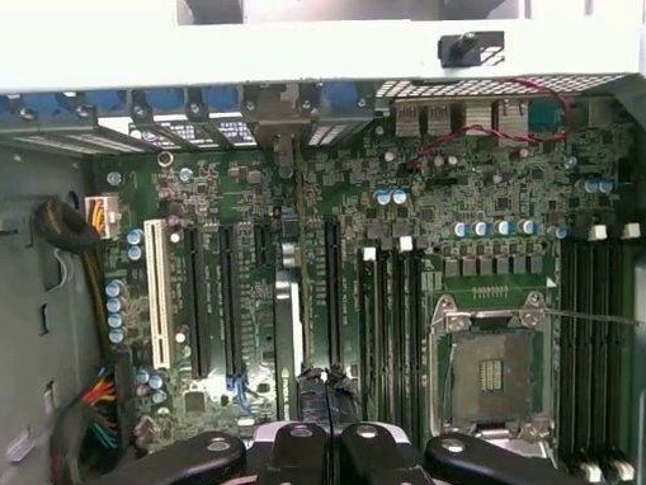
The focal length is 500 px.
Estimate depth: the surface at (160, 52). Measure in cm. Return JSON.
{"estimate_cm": 13.8}
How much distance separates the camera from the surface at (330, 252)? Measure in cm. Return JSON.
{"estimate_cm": 29.7}
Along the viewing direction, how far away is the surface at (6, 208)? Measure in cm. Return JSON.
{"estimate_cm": 20.3}
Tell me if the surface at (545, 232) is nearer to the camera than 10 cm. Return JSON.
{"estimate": false}
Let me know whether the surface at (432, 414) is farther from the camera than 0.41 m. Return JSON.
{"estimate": false}
